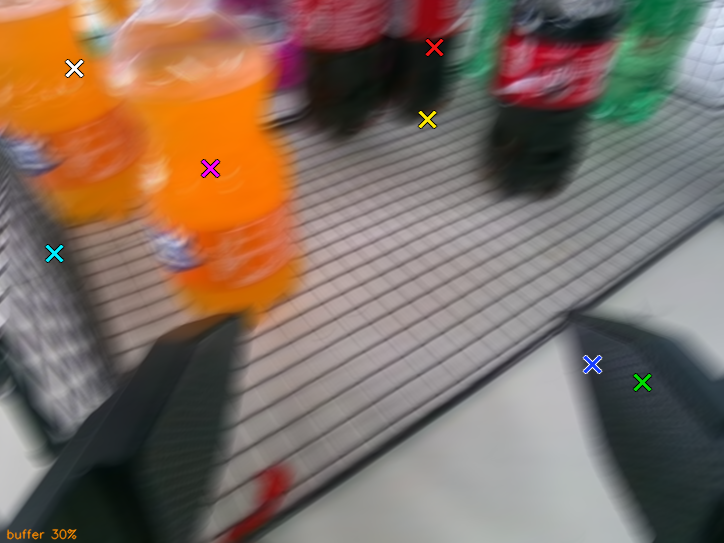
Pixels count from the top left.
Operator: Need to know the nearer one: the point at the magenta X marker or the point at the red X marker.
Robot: the point at the magenta X marker
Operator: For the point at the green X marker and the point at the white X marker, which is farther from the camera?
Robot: the point at the white X marker
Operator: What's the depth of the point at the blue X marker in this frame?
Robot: 9.2 cm
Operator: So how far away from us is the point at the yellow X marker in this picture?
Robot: 37.9 cm
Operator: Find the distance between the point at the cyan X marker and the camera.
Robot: 24.8 cm
